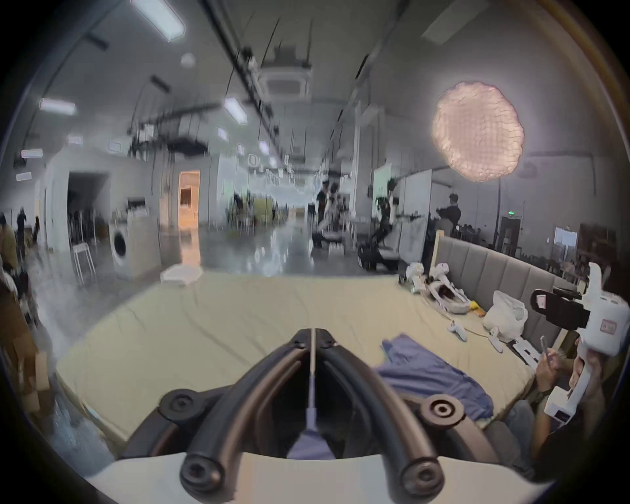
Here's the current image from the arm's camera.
In this image, which is closer: the spot at (418, 156) or the spot at (200, 107)? Tell me briefly. -> The spot at (200, 107) is closer.
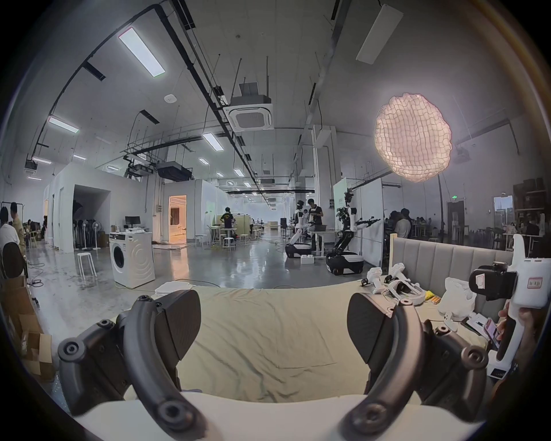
In this image, which is closer: the spot at (287, 141) or the spot at (275, 250)? Tell me briefly. -> The spot at (275, 250) is closer.
